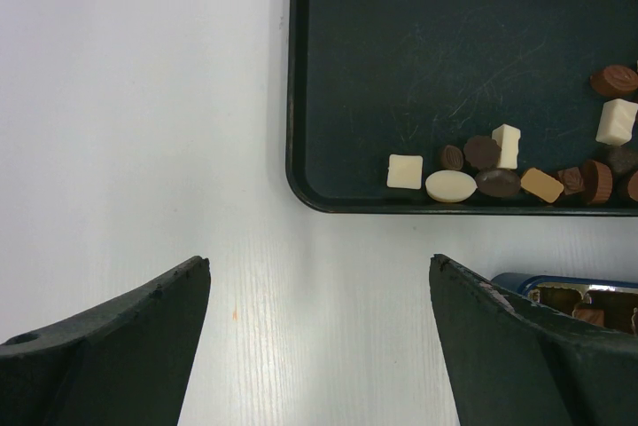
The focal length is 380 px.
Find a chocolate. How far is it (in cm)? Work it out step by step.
Location: (498, 182)
Edges: (477, 183), (520, 183)
Apparent size = 520 - 477 = 43 px
True size: about 3.5 cm
Depth = focal length * true size / apparent size = 380 * 3.5 / 43 = 30.9 cm
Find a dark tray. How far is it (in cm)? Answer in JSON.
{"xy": [420, 71], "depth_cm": 33.9}
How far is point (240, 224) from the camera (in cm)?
32.8
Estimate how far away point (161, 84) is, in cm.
34.4
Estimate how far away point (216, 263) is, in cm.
32.5
